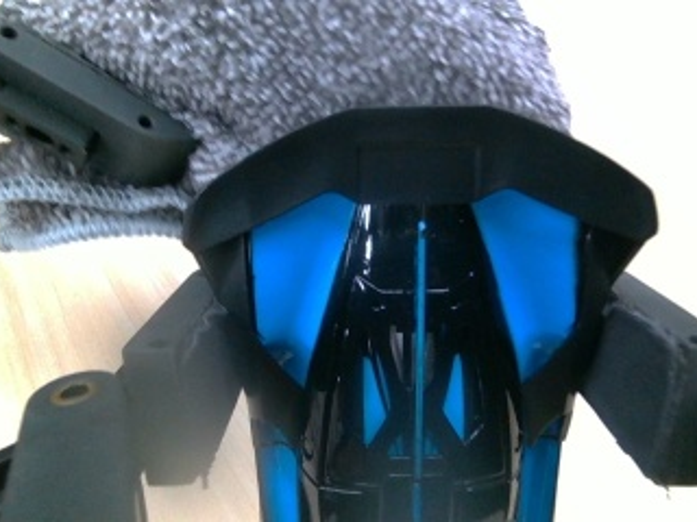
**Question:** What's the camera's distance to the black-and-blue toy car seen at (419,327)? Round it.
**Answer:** It's 0.08m away.

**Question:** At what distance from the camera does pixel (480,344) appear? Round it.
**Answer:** Approximately 0.08m.

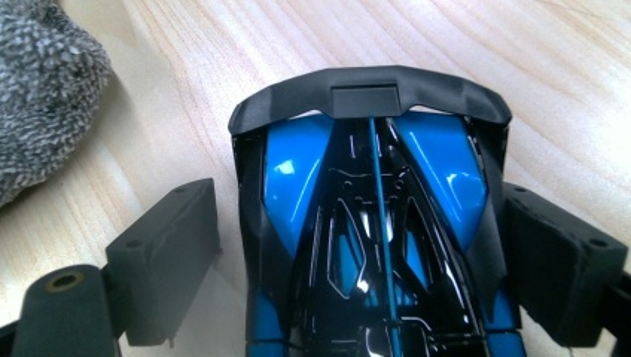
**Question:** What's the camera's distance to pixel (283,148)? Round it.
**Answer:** It's 0.07m away.

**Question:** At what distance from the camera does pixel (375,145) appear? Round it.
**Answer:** Approximately 0.07m.

